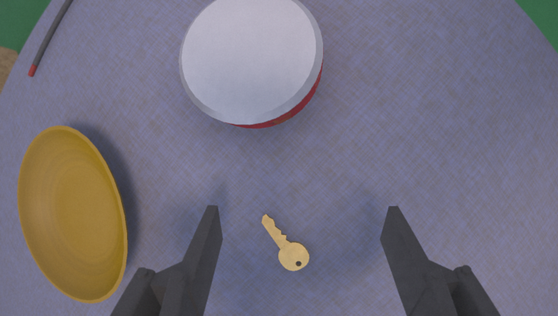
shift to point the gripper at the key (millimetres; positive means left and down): (8, 37)
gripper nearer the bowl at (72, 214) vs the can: can
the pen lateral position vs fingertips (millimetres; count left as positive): 250
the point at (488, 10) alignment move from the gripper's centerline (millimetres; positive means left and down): (-150, -127)
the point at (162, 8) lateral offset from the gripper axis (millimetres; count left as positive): 107
